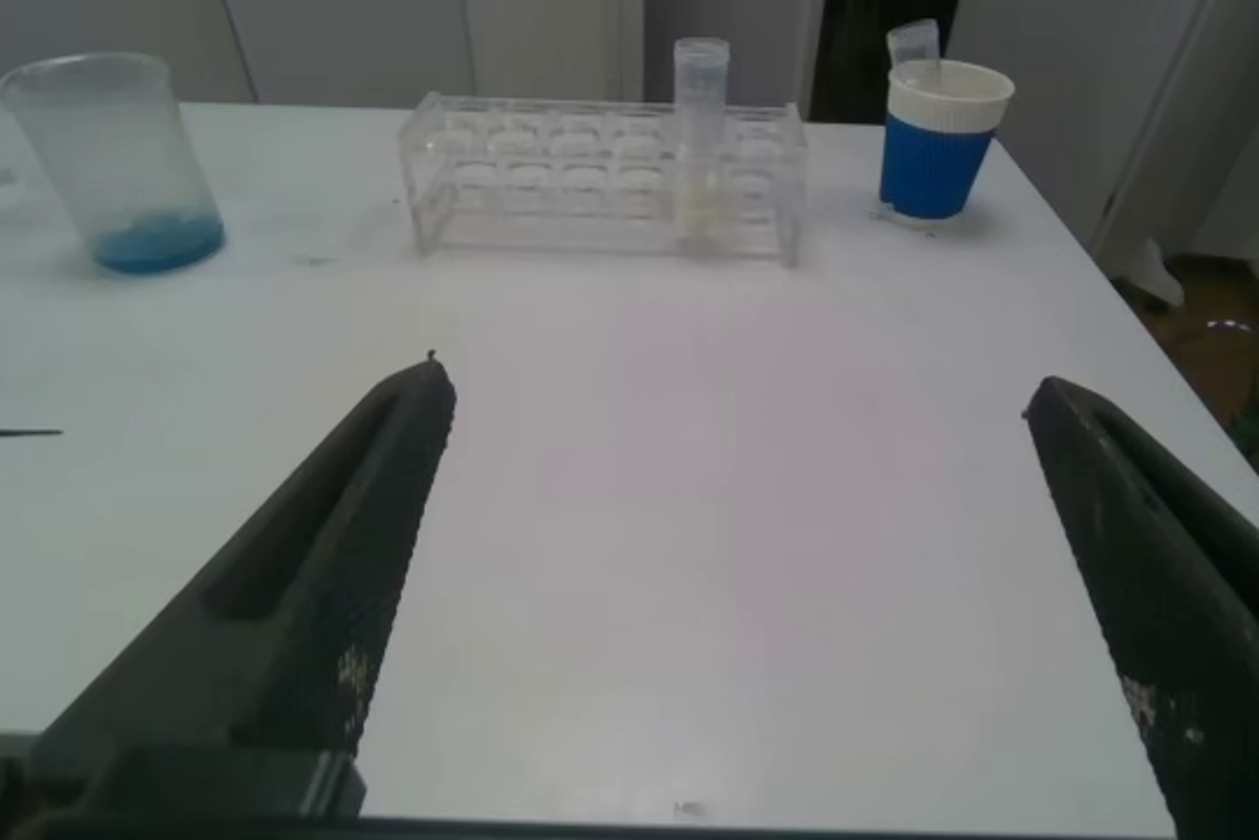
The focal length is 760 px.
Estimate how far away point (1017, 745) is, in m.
0.252
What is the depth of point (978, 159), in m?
0.489
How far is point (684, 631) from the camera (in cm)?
28.2
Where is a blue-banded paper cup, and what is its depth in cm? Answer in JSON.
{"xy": [950, 101], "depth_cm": 45.3}
